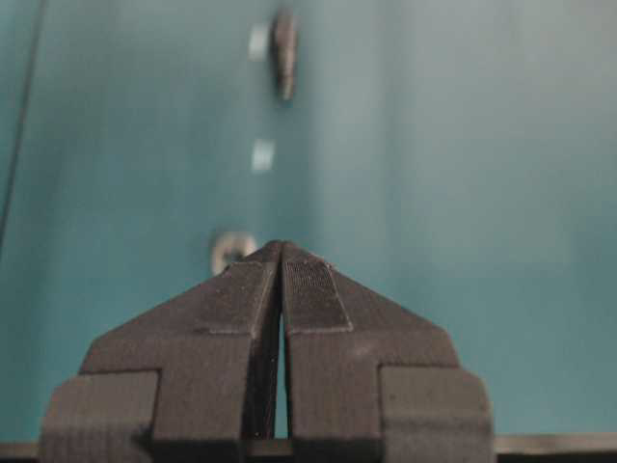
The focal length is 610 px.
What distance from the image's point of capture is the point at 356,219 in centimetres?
37.3

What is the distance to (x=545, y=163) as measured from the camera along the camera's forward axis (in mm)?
396

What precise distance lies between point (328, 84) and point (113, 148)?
0.477 ft

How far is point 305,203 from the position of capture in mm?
376

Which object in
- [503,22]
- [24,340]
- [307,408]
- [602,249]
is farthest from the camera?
[503,22]

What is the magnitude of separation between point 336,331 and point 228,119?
0.314 meters

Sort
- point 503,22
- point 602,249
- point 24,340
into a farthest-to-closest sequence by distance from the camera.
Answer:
1. point 503,22
2. point 602,249
3. point 24,340

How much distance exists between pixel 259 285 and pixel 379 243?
0.827ft

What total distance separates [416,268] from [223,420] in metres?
0.291

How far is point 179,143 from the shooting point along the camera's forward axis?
1.268 feet

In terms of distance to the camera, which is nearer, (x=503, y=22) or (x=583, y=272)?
(x=583, y=272)

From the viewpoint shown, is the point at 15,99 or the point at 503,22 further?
the point at 503,22

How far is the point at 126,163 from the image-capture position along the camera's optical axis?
1.242 ft

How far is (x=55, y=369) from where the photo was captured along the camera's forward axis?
1.077 ft

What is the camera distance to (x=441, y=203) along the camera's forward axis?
381mm

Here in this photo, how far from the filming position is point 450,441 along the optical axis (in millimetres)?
86

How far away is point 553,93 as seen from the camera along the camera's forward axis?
0.417m

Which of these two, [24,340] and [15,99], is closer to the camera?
[24,340]

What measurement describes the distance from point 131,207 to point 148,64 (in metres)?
0.104

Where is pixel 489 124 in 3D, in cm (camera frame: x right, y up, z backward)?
(12.7, 6.8, -40.5)

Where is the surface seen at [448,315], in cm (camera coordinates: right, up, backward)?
(8.7, -5.1, -35.4)

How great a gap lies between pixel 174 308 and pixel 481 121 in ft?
1.120

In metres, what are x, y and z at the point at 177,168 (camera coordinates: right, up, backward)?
(-0.074, 0.037, -0.380)
